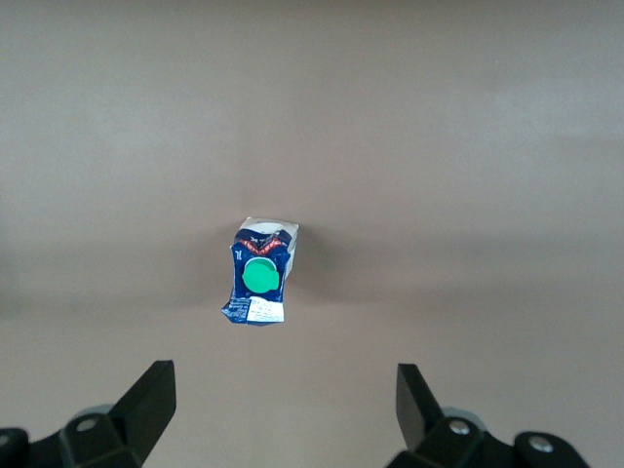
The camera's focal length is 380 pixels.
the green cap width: 3.4 centimetres
